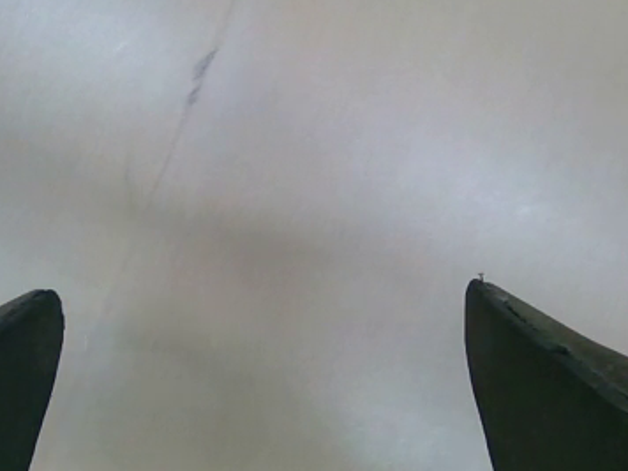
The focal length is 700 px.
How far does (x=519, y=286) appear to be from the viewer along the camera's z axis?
0.788 feet

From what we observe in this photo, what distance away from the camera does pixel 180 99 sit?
220 millimetres

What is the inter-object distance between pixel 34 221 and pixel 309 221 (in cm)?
8.8

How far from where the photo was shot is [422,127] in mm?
231

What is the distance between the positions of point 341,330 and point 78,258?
89 millimetres

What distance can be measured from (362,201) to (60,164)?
0.321ft

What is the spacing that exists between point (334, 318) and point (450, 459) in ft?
0.211

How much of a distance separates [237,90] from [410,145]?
2.34 inches

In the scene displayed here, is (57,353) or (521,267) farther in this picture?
(521,267)

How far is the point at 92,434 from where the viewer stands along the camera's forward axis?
0.227m

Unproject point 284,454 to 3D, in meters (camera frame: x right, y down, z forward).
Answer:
(-0.010, 0.073, 0.235)

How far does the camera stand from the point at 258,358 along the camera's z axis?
23.1 cm

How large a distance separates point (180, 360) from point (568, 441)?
5.99 inches

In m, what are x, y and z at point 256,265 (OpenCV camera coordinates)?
(-0.019, 0.010, 0.228)

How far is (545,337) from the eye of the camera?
4.44 inches

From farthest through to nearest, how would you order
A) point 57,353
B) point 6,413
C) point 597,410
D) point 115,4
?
1. point 115,4
2. point 57,353
3. point 6,413
4. point 597,410

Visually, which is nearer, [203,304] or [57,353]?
[57,353]

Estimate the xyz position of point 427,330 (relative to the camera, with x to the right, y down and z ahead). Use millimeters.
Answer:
(38, 32, 238)

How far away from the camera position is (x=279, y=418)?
9.22 inches

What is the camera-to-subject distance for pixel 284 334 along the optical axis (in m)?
0.232

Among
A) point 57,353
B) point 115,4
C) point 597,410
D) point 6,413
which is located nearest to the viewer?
point 597,410

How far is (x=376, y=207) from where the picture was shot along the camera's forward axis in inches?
9.12
